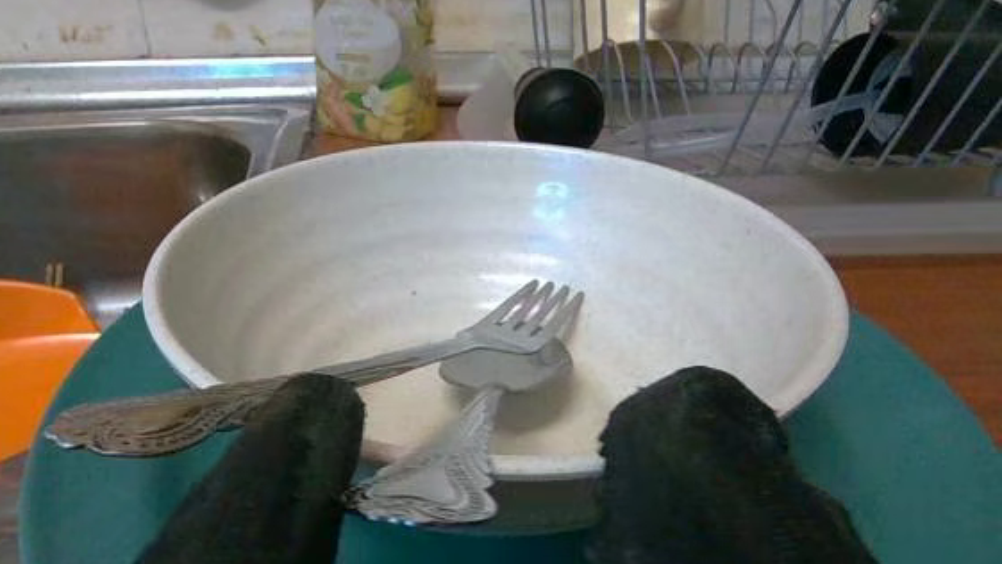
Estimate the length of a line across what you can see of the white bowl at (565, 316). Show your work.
Actual size ≈ 15.8 cm
Edges: (148, 264), (841, 351)
Size in pixels = √((841 - 148)² + (351 - 264)²) = 698 px
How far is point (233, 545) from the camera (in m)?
0.065
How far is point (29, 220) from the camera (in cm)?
54.7
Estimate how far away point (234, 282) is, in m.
0.205
